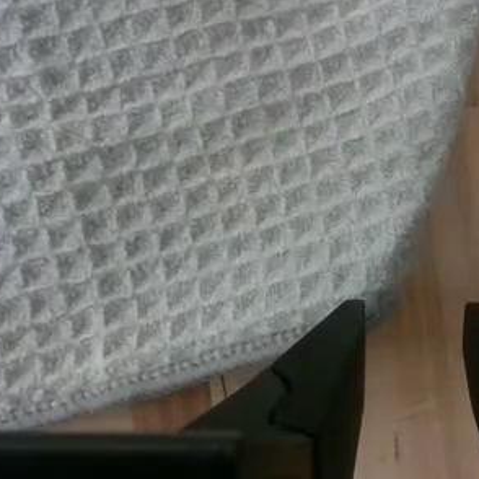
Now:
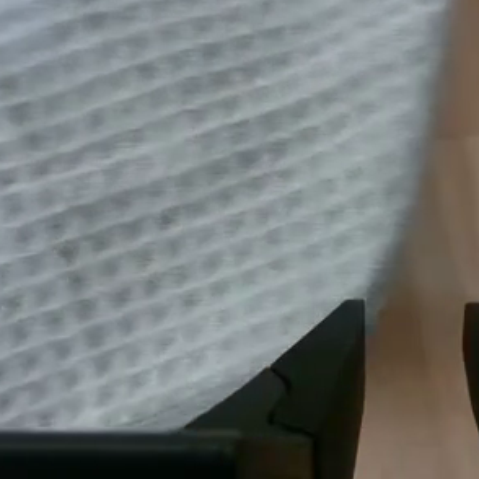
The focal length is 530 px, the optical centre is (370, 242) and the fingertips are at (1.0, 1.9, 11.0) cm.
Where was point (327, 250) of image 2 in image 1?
[352, 212]
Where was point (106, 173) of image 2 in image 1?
[129, 117]
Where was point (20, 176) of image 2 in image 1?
[39, 113]
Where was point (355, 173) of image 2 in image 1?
[387, 134]
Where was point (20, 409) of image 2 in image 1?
[27, 348]
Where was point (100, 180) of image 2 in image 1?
[122, 123]
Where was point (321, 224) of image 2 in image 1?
[348, 185]
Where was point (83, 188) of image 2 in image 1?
[104, 130]
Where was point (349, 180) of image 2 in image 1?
[380, 141]
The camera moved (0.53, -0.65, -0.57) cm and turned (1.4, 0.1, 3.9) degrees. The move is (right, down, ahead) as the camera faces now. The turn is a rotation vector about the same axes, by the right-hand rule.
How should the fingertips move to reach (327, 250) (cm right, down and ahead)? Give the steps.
Same point in image 1: (352, 212)
Lens distortion: small
With the camera's turn undone = (352, 212) rotated by (-1.4, -0.1, -3.9) degrees = (350, 226)
Parallax in y = 226 − 250 = -24 px
Pixels from centre = 226 − 242 = -16 px
Depth = (focal length × move down − pixels from centre × move ahead) / parallax = (530 × (-0.65) − (-16) × (-0.57)) / (-24) = (-344.5 − 9.12) / (-24) = -353.62 / (-24) = 14.7 cm
Right of the camera = (x − centre x) × depth / focal length = (327 − 370) × 14.7 / 530 = -1.2 cm
Down from the camera = (y − centre y) × depth / focal length = (250 − 242) × 14.7 / 530 = 0.2 cm
From the fingertips = (right, down, depth) − fingertips = (-1.2, 0.2, 14.7) − (1.0, 1.9, 11.0) = (-2.2, -1.7, 3.7) cm
If I closed now, would that point be between the fingertips? no
